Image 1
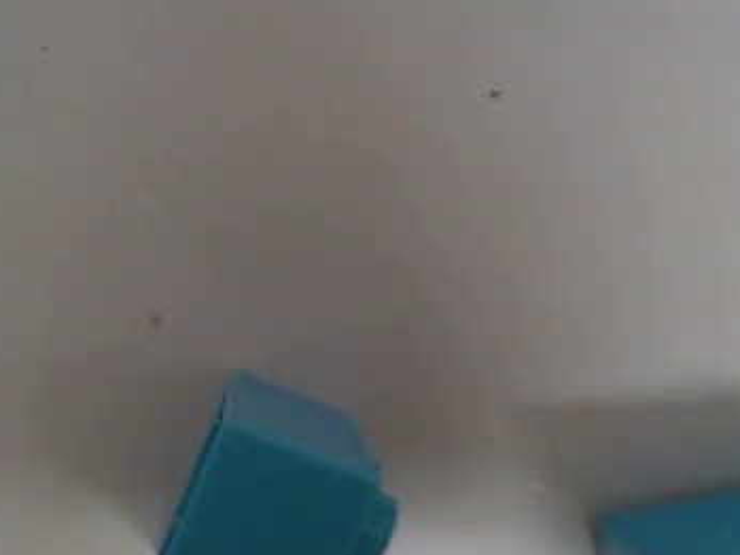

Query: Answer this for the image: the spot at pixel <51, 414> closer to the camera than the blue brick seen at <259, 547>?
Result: No.
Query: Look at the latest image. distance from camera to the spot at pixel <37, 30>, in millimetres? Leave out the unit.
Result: 113
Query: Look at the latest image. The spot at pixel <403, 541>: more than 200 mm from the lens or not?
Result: No.
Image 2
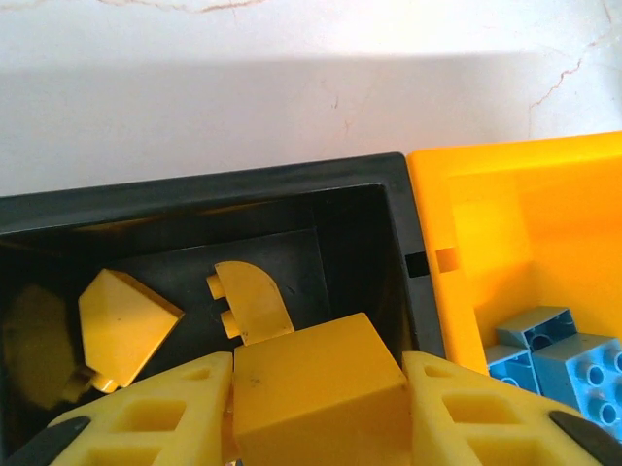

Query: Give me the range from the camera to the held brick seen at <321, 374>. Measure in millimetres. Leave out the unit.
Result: 83
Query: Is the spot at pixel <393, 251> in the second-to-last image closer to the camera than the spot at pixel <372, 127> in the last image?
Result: Yes.
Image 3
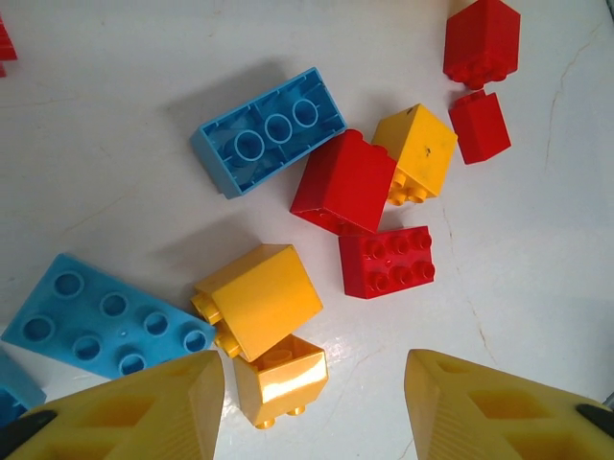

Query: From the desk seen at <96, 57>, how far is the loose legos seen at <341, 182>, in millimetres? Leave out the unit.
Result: 112
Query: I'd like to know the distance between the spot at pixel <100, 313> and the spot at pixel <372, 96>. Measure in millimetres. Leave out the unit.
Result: 176
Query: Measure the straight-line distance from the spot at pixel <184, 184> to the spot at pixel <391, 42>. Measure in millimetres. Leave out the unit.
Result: 153
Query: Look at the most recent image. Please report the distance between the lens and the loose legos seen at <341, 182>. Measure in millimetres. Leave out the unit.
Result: 167
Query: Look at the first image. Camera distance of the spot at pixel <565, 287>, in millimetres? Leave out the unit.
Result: 124
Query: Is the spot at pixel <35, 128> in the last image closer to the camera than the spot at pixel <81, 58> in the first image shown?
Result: No.
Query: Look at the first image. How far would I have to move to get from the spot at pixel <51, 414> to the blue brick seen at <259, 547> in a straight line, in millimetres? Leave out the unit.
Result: 45
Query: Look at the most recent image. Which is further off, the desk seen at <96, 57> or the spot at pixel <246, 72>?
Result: spot at pixel <246, 72>
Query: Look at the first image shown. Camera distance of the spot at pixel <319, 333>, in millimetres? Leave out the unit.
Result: 120
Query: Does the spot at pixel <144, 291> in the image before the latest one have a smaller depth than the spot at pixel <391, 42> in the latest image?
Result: Yes.
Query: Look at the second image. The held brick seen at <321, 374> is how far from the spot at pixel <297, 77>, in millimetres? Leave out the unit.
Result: 157
